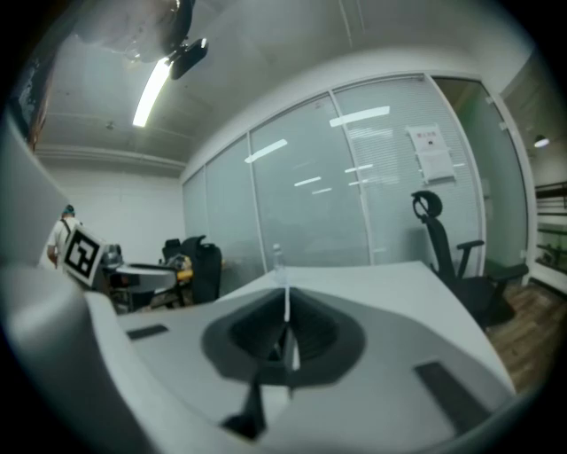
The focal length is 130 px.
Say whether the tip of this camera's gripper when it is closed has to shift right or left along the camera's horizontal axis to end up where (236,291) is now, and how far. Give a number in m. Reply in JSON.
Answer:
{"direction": "left", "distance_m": 0.282}

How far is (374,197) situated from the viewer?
0.935m

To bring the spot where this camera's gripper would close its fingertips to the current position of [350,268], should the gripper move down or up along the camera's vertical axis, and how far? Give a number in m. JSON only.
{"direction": "down", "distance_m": 0.229}

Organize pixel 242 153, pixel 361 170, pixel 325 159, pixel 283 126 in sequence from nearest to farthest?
pixel 361 170
pixel 325 159
pixel 283 126
pixel 242 153

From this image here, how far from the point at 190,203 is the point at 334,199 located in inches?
105.19

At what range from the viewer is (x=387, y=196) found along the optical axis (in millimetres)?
886

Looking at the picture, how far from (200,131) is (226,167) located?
1476 millimetres

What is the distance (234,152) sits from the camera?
165.5cm

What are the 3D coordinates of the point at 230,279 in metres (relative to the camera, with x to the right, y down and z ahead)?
(-0.852, 0.838, 1.828)

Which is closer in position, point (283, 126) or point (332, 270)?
point (332, 270)

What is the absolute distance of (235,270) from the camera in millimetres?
1754

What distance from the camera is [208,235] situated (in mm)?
2037

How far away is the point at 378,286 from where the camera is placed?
489 mm

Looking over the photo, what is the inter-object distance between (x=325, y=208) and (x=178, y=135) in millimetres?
2908

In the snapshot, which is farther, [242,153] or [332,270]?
[242,153]

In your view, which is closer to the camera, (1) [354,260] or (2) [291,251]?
(1) [354,260]

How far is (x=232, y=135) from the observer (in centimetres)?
167.2

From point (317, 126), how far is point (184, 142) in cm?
313.9

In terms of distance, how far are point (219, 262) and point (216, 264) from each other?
32 mm

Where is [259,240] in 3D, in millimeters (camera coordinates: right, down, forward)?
(-326, 192, 1502)

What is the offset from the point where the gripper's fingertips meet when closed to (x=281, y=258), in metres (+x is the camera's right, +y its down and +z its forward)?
(-0.028, 0.140, 0.625)

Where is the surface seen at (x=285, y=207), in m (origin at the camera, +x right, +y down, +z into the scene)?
(-0.018, -0.161, 1.319)

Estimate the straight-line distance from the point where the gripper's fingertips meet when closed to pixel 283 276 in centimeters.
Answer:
66.1

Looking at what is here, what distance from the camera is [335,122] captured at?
3.347 ft

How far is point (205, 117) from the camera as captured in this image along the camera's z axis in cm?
201.1

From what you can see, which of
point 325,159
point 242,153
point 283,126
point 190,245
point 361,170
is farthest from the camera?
point 242,153

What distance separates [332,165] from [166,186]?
3.421 metres
